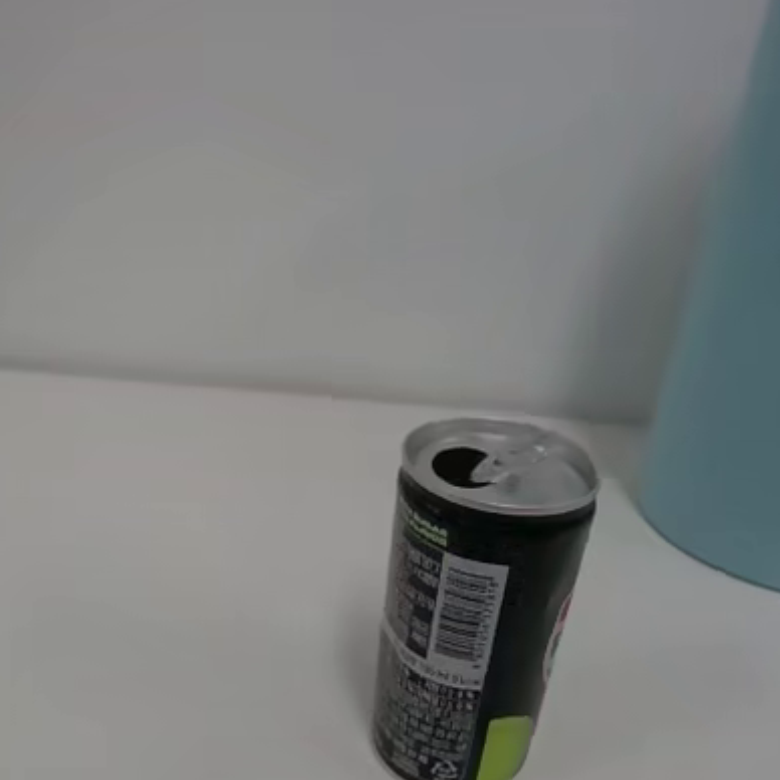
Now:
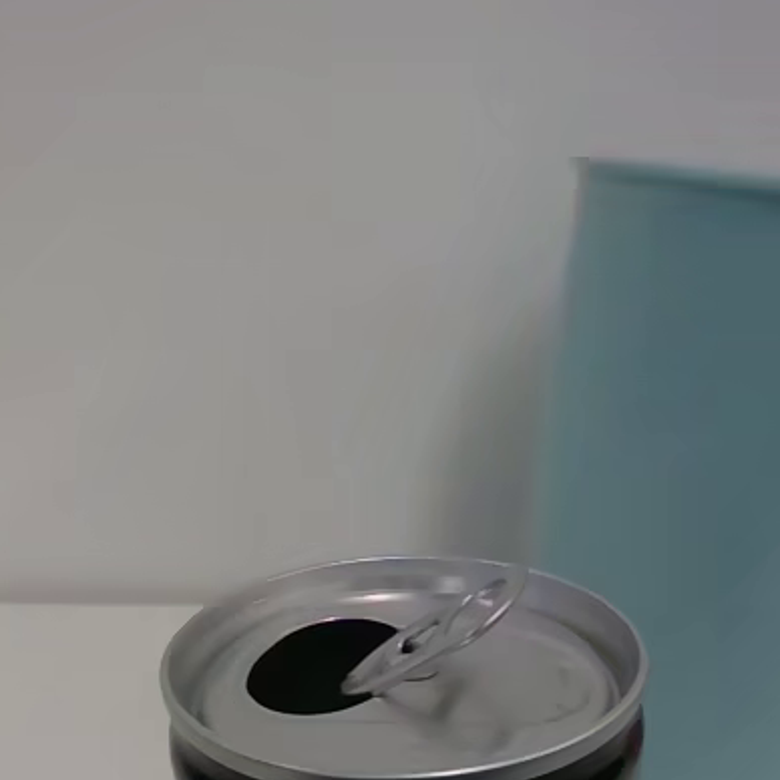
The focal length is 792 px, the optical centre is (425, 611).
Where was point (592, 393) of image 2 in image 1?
[769, 172]
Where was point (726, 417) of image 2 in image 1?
out of view
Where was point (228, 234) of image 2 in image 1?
[443, 54]
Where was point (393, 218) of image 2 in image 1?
[584, 45]
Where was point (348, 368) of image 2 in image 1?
[527, 185]
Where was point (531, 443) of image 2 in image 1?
[674, 265]
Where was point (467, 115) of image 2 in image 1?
out of view
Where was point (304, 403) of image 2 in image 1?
[485, 215]
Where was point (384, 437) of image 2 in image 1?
[549, 252]
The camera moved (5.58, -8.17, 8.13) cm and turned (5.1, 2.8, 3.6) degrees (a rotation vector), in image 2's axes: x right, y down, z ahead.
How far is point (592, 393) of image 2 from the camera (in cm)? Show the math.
Match in image 1: (769, 172)
Lens distortion: small
Corrected for the turn = (769, 172) rotated by (-5.1, -2.8, -3.6) degrees = (686, 249)
Shift in y = 249 - 393 = -144 px
Pixels from centre = 249 - 611 = -362 px
Depth = (focal length · move down - pixels from centre · move ahead) / shift = (792 · (-8.17) - (-362) · 8.13) / (-144) = (-6470.64 - (-2943.06)) / (-144) = -3527.58 / (-144) = 24.5 cm
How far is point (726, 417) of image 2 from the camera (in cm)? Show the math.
Match in image 1: out of view, so can't triangulate
Depth ≈ 20.5 cm
